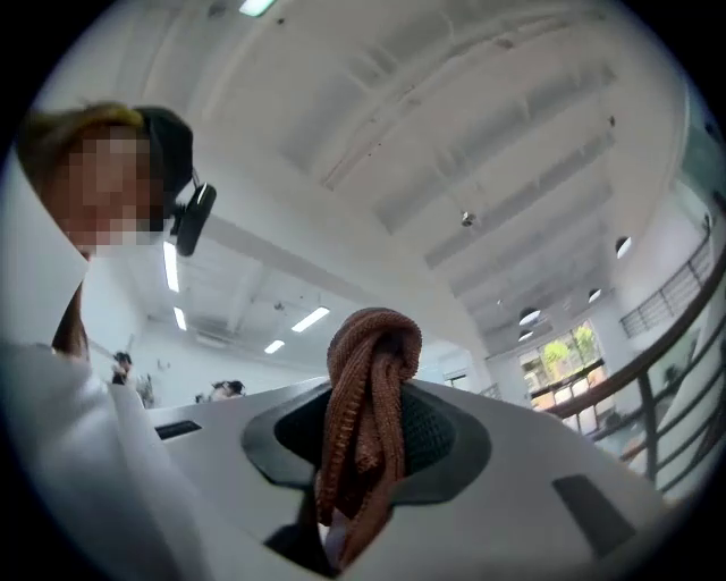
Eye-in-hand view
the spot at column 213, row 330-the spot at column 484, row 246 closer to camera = spot at column 484, row 246
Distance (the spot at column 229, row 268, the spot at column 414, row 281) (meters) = 3.89
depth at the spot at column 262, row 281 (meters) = 3.70
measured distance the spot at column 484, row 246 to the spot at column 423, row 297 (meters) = 2.26
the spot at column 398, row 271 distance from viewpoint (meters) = 2.48
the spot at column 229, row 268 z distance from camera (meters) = 3.22
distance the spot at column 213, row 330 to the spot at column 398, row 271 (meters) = 6.87
